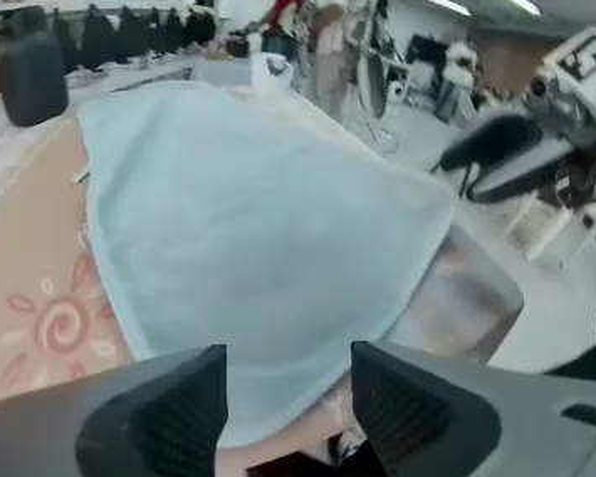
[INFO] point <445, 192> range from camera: 0.293 m
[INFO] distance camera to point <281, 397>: 0.124 m
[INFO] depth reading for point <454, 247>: 0.233 m
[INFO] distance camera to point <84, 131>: 0.313 m
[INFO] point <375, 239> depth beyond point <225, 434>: 0.117 m
